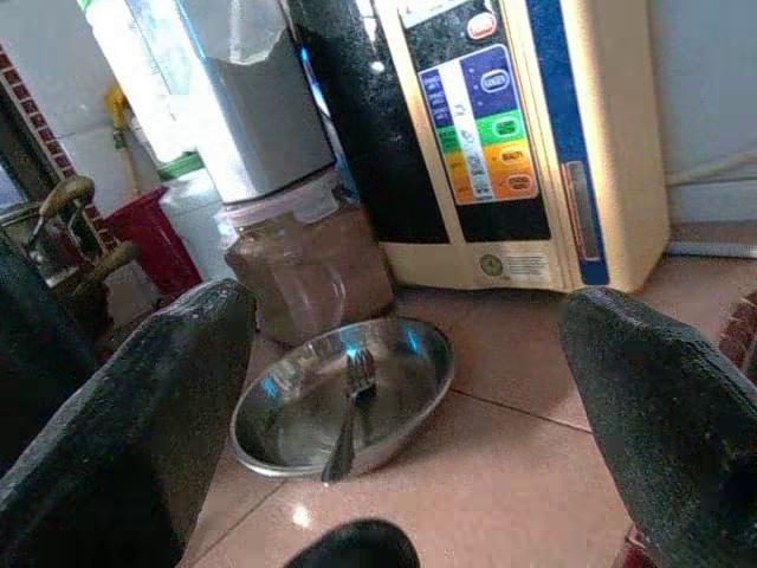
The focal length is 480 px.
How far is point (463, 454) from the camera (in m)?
0.271
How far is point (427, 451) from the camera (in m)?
0.282
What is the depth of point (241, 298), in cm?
9.2
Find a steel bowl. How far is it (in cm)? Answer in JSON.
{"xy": [290, 411], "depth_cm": 35.6}
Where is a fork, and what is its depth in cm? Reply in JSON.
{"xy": [361, 367], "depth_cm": 37.6}
